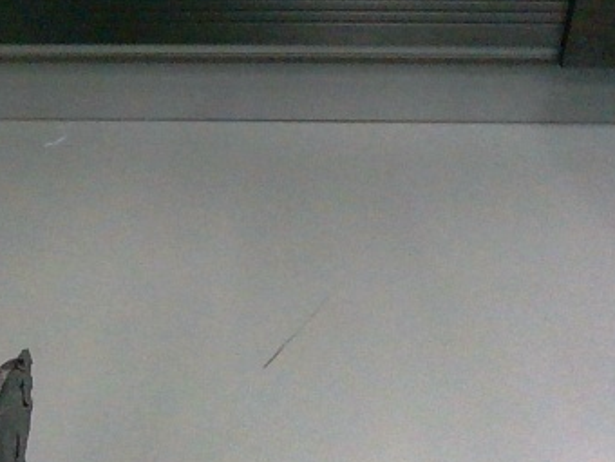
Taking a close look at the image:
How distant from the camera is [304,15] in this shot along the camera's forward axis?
4.857ft

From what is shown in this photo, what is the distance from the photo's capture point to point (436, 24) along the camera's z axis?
1.483m

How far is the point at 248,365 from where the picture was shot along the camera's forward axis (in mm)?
933

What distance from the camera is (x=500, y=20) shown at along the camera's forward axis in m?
1.468

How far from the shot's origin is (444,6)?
1.462 metres
